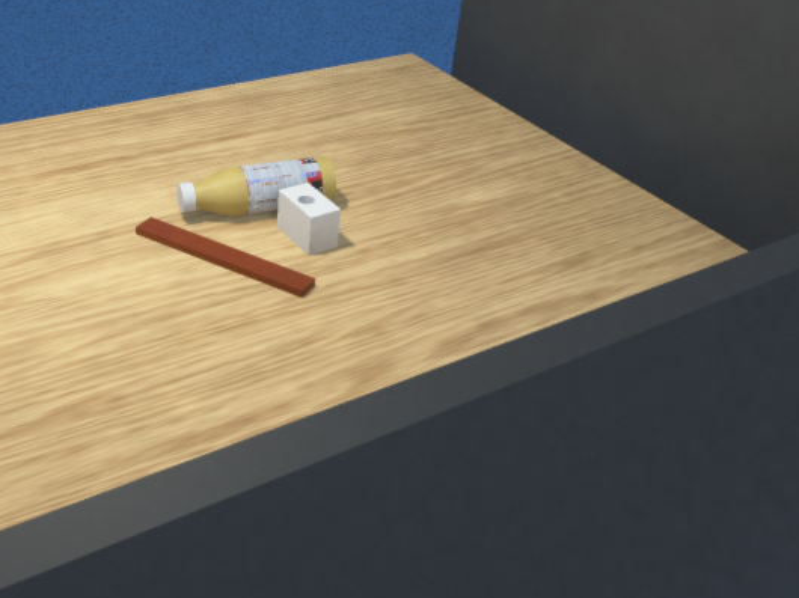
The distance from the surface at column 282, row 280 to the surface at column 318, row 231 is 75 millimeters.
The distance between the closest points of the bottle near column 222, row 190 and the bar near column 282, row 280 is 19 millimeters.
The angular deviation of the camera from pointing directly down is 55 degrees.
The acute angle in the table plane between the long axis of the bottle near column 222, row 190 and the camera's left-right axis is 25 degrees.
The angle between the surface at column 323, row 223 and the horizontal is 89 degrees.
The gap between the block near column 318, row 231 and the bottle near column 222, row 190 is 8 millimeters.
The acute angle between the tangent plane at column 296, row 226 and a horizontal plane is 90 degrees.
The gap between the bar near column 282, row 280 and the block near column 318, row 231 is 42 millimeters.
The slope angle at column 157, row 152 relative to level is 0 degrees.
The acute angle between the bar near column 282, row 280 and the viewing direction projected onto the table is 69 degrees.
